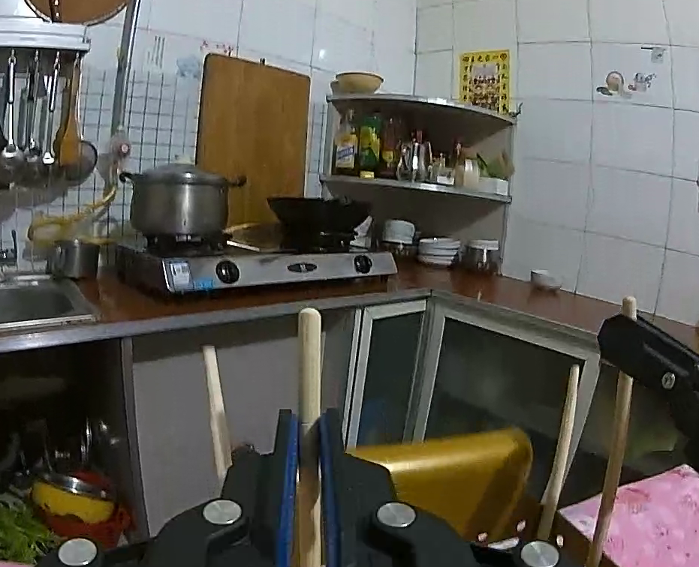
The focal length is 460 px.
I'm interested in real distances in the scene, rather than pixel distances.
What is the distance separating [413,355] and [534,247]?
2.377 ft

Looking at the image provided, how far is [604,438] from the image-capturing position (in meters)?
1.059

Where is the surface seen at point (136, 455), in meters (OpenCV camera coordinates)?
(-0.432, 0.351, 0.830)

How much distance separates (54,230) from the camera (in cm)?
105.9

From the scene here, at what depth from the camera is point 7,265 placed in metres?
0.948

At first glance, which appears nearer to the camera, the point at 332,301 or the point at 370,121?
the point at 332,301

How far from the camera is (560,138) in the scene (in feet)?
5.317

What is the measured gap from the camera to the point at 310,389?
0.129 m

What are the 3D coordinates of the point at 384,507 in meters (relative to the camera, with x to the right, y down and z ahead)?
(0.007, 0.042, 0.079)

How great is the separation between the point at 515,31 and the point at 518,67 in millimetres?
174

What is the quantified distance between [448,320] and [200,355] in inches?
29.52

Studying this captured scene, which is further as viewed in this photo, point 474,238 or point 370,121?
point 474,238

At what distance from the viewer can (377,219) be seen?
1927 mm

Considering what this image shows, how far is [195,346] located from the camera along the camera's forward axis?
92.9 centimetres

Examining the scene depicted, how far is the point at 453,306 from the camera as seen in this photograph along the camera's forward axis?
1.339 meters

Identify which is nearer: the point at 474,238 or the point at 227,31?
the point at 227,31

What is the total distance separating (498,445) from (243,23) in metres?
1.621

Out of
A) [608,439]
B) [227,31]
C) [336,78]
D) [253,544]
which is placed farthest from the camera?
[336,78]

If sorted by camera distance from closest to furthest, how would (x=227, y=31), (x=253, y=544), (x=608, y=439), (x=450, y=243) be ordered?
(x=253, y=544), (x=608, y=439), (x=227, y=31), (x=450, y=243)

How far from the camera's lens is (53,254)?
1.059m

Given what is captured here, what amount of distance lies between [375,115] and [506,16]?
78.2cm

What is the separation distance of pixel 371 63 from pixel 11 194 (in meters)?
1.510

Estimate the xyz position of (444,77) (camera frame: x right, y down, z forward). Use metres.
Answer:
(0.448, -0.947, 1.962)
